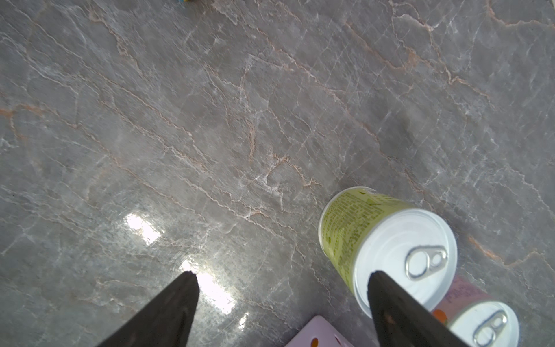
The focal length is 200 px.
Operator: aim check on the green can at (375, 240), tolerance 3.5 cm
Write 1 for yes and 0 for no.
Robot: 0
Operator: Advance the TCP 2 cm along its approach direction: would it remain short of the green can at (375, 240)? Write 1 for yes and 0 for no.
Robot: 1
